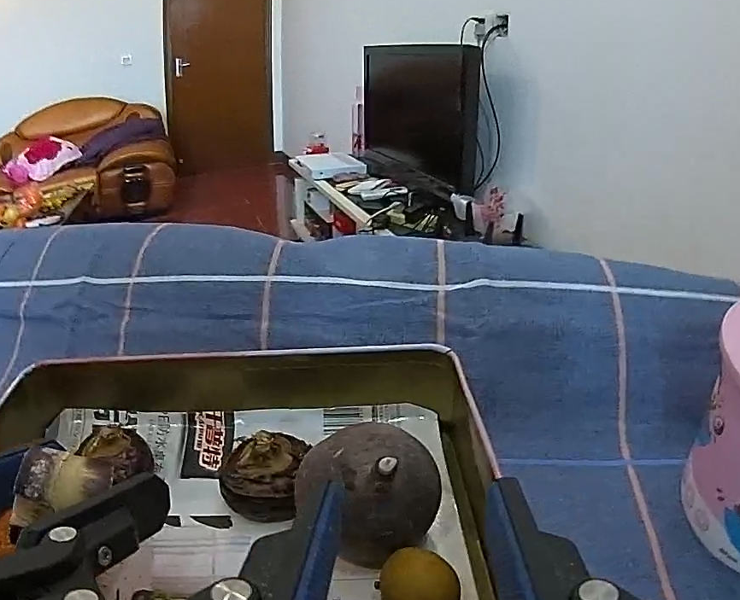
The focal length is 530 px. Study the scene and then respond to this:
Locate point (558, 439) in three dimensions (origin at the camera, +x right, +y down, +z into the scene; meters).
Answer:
(0.088, 0.064, 0.228)

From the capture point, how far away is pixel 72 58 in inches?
132.00

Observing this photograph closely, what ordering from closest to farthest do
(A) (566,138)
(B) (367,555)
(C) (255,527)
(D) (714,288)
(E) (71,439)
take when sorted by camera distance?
(B) (367,555), (C) (255,527), (E) (71,439), (D) (714,288), (A) (566,138)

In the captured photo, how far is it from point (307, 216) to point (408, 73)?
0.91 m

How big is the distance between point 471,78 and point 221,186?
9.077 feet

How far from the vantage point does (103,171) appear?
2.90m

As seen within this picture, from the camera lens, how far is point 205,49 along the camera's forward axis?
12.421 ft

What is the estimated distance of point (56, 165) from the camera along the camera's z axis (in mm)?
2920

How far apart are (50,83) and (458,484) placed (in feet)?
14.62

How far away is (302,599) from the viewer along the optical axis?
73 mm

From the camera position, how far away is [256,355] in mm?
223

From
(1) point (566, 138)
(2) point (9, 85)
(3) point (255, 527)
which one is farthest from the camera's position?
(2) point (9, 85)

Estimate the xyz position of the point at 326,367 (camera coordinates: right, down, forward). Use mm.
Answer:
(-19, 29, 227)

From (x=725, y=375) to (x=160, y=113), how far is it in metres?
4.33

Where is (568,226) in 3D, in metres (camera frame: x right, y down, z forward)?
(0.511, -0.199, 1.289)

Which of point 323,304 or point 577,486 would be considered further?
point 323,304

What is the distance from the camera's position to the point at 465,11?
156.3 cm

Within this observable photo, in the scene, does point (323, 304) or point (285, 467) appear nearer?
point (285, 467)

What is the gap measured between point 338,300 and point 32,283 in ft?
0.71

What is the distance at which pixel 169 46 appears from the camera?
364.8 cm

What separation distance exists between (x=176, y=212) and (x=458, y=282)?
3308 mm

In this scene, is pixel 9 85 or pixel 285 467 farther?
pixel 9 85

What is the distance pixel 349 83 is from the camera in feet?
8.61
